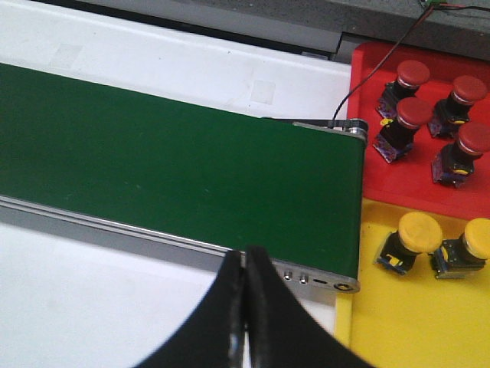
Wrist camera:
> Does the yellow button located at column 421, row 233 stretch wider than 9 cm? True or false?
false
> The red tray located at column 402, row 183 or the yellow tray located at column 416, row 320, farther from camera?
It would be the red tray.
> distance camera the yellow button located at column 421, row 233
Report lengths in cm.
The yellow button located at column 421, row 233 sits about 32.8 cm away.
